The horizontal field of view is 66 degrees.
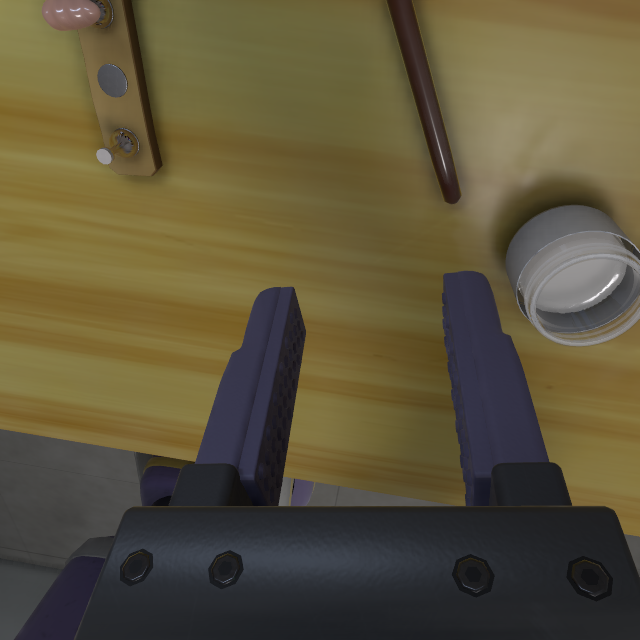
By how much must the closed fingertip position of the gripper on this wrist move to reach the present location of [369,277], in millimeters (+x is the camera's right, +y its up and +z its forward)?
(11, 16, 109)

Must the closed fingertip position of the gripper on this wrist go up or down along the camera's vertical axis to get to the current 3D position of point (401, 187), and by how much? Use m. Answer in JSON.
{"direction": "up", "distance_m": 0.052}

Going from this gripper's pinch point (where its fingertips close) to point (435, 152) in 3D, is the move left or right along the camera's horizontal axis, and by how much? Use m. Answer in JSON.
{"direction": "right", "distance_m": 0.032}

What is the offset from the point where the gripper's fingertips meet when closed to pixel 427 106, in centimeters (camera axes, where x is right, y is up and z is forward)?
(2.7, 7.5, 5.5)

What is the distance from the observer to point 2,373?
1.022 ft

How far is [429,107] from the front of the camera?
0.185 metres

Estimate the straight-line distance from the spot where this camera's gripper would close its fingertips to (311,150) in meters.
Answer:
0.104

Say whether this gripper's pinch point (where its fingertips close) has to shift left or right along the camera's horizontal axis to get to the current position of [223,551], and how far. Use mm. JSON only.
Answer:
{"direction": "left", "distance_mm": 26}

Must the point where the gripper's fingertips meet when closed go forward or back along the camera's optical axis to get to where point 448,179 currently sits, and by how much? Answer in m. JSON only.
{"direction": "forward", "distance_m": 0.070}

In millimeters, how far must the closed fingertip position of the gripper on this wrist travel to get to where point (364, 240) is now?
104

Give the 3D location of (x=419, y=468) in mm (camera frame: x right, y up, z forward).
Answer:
(63, -94, 314)

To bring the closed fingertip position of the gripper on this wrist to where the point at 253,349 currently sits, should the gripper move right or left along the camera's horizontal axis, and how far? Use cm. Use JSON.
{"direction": "left", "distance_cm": 2.8}

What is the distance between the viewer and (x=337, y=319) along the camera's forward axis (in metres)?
0.255

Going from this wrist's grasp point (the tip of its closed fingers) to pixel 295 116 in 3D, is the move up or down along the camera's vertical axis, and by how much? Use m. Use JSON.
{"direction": "up", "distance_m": 0.078}

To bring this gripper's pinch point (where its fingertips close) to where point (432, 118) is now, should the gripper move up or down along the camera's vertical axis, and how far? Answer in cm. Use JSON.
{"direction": "up", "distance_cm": 7.2}

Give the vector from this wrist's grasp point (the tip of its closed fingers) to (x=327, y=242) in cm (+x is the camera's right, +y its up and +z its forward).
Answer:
(-1.0, 3.2, 10.1)

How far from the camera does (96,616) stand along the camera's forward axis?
6.4 cm

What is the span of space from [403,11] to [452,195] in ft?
0.227
